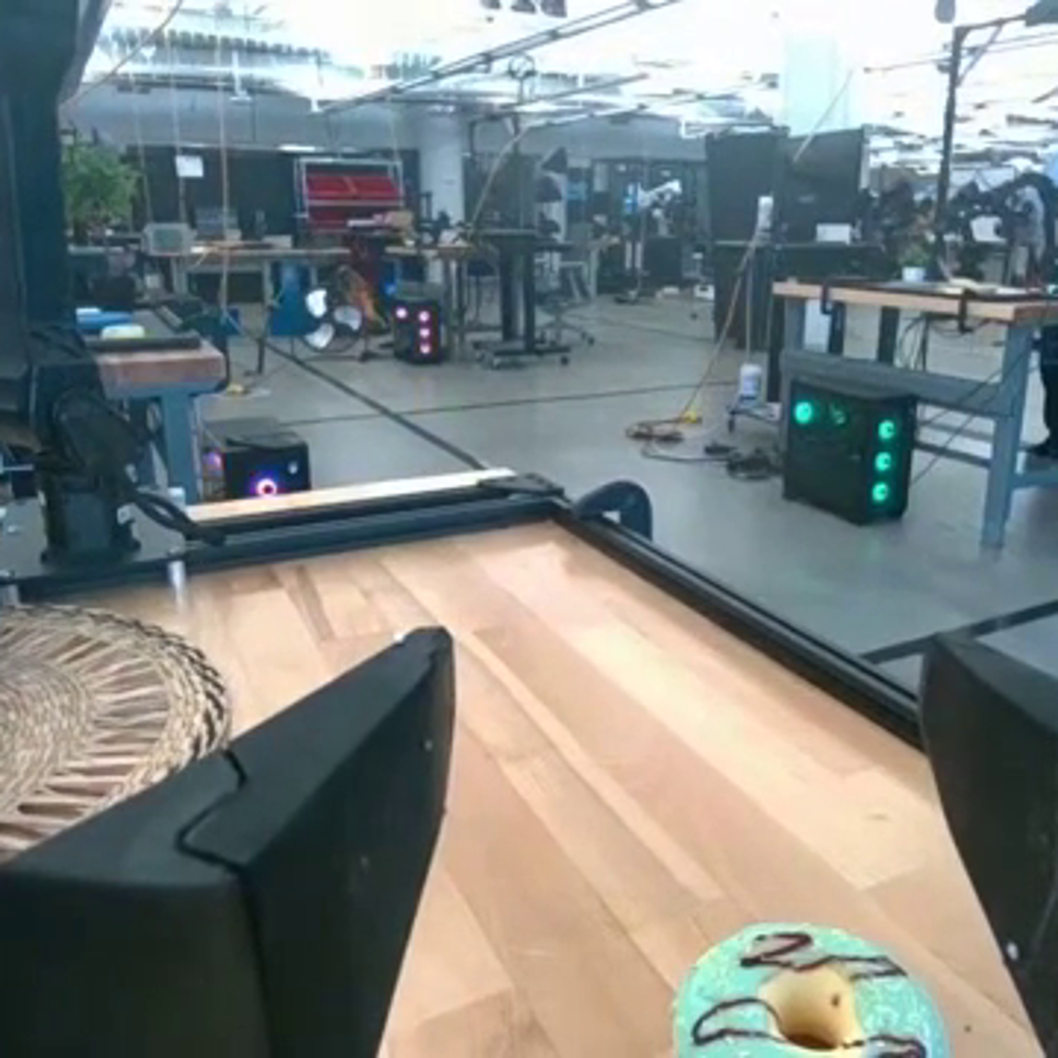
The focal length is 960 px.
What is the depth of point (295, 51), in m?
4.916
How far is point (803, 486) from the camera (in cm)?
408.2
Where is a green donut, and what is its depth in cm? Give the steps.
Location: (794, 988)
Edge pixels: (683, 990), (924, 990)
Size in pixels = 924 − 683 = 241 px
Actual size ≈ 7.5 cm
Depth = focal length × actual size / size in pixels = 960 × 7.5 / 241 = 29.9 cm
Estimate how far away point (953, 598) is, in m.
3.082
